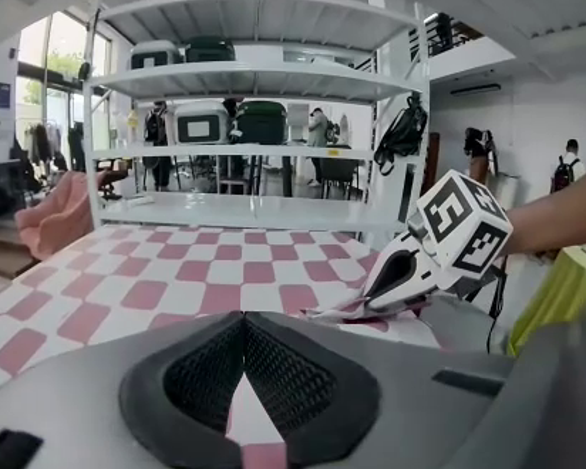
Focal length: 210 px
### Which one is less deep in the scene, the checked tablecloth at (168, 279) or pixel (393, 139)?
checked tablecloth at (168, 279)

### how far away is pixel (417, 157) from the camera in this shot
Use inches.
46.9

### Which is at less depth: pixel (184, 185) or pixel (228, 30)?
pixel (228, 30)

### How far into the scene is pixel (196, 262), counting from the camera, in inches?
18.0

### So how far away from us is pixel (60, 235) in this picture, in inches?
39.8

